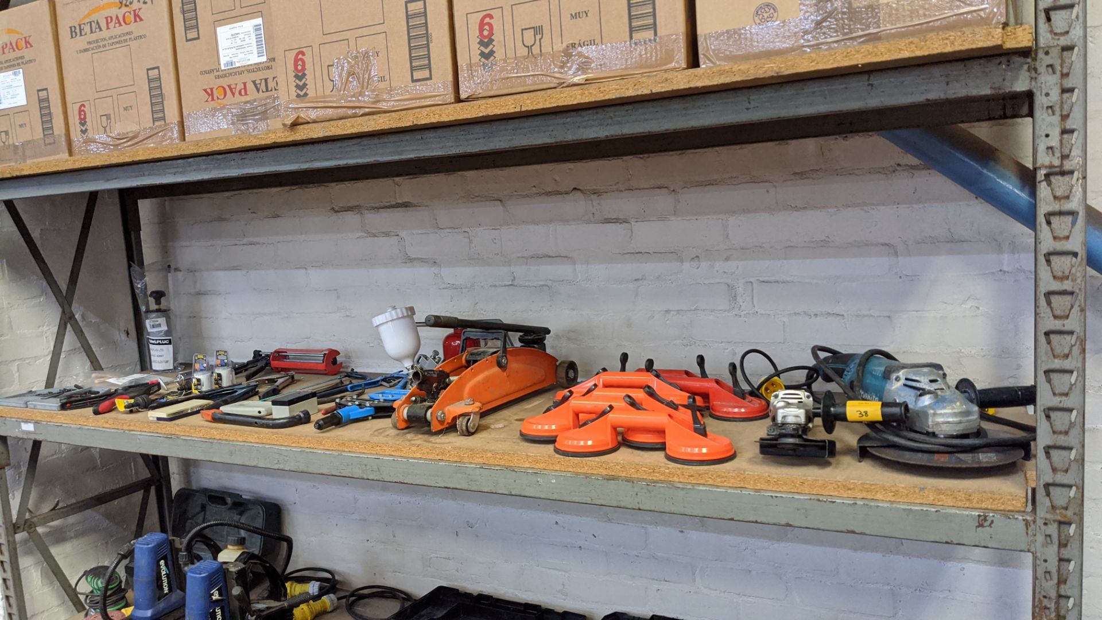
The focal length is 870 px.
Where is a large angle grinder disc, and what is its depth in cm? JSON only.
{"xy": [946, 458], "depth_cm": 128.7}
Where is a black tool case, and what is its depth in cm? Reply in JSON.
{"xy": [227, 511], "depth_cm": 260.0}
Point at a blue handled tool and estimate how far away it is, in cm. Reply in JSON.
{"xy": [346, 416], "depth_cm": 174.8}
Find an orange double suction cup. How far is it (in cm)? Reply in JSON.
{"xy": [651, 421], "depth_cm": 147.6}
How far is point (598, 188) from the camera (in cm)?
204.1
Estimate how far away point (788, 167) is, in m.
1.86
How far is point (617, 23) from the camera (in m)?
1.37
